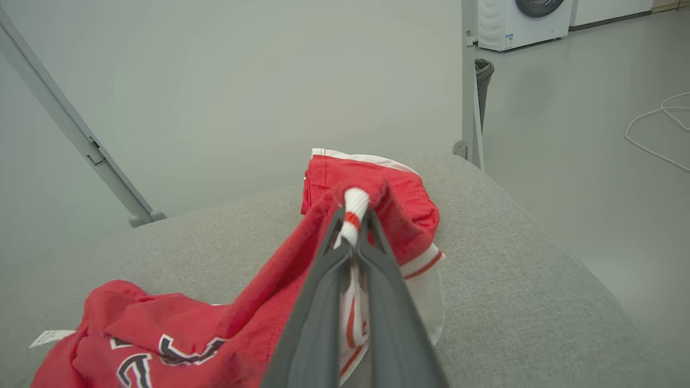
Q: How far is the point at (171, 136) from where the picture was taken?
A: 64.7 cm
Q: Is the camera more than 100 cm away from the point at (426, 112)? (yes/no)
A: no
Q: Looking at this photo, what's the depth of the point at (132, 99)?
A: 59.3 cm
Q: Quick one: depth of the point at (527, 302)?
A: 20.1 cm
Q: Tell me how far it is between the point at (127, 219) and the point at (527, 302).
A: 97.1 cm
